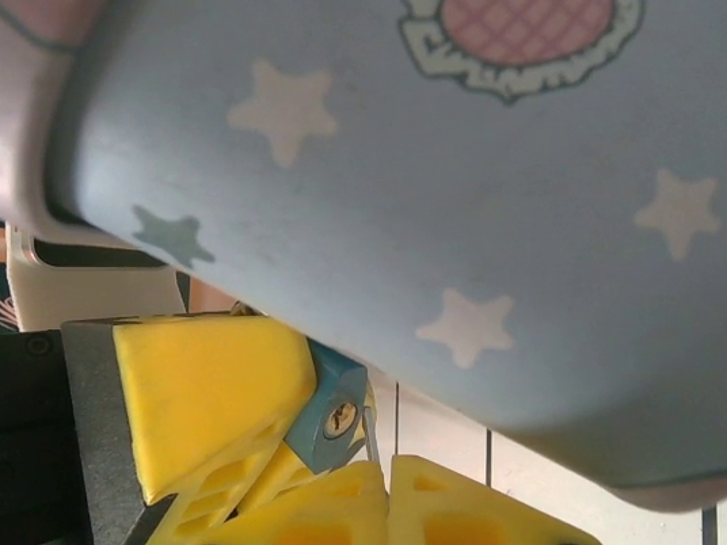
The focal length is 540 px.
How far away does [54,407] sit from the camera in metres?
0.14

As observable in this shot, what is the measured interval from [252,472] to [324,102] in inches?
3.43

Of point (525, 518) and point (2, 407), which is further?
point (2, 407)

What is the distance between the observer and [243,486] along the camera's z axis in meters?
0.11

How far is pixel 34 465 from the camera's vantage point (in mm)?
131

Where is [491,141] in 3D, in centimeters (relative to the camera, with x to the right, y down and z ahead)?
(1.1, -1.1, 4.4)

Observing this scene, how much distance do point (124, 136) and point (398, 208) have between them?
0.085 feet

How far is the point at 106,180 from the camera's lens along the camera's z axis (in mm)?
53

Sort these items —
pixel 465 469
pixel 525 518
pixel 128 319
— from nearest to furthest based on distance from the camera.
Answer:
pixel 525 518, pixel 128 319, pixel 465 469

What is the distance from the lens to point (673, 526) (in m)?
0.14

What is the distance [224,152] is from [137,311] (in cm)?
14.2

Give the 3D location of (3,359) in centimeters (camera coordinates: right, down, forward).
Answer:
(-9.0, 2.2, 13.4)

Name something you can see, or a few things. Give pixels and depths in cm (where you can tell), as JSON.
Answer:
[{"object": "blue padlock", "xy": [328, 414], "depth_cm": 10.3}, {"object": "key", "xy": [372, 437]}]

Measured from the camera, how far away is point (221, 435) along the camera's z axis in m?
0.10

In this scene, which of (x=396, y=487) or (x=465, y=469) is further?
(x=465, y=469)

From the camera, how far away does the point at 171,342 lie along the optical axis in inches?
3.94

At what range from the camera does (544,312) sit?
1.81 inches

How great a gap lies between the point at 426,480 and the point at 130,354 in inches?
2.31
